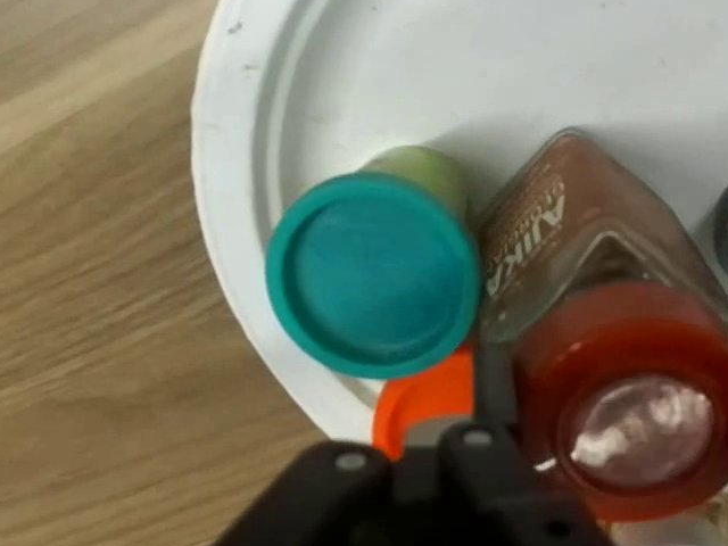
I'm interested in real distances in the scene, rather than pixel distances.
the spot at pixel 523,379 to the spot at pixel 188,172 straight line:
6 in
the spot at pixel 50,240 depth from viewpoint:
11 in
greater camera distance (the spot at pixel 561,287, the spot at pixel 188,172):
the spot at pixel 188,172
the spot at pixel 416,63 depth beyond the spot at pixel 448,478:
4 in
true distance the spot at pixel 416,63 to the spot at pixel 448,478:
5 in
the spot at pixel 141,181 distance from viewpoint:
10 in
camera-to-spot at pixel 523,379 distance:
6 in
